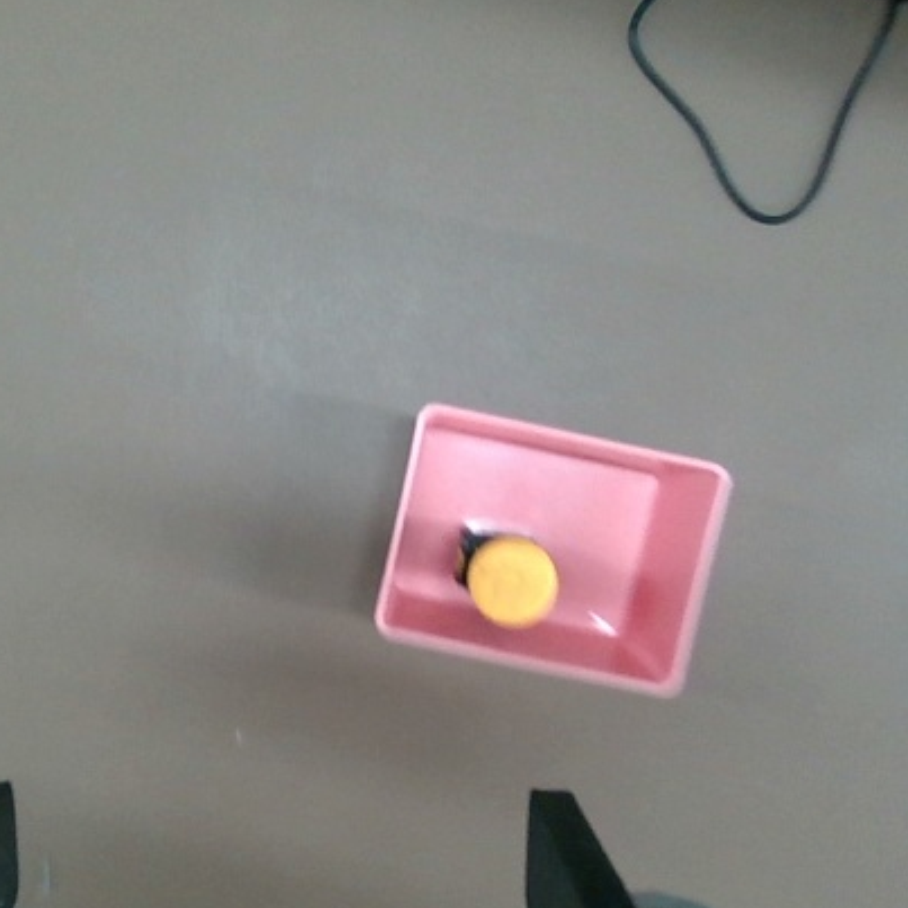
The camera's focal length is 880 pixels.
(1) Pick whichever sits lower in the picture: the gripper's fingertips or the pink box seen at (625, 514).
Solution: the gripper's fingertips
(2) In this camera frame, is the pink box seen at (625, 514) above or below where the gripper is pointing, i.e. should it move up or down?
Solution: up
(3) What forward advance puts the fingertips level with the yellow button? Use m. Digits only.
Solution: 0.226
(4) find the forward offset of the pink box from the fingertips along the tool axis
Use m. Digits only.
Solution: 0.308
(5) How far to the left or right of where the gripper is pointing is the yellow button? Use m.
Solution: 0.089 right
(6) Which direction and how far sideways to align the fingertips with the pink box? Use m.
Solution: 0.169 right
